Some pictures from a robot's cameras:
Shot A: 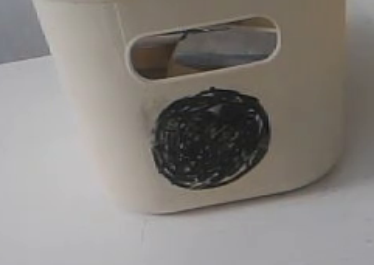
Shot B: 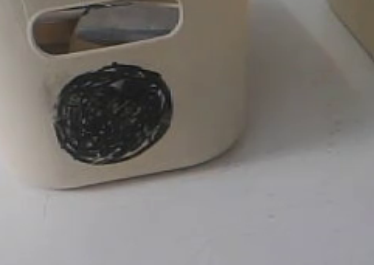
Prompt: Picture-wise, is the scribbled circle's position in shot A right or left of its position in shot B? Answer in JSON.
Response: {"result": "right"}

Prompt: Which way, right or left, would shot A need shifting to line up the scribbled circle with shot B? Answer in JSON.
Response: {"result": "left"}

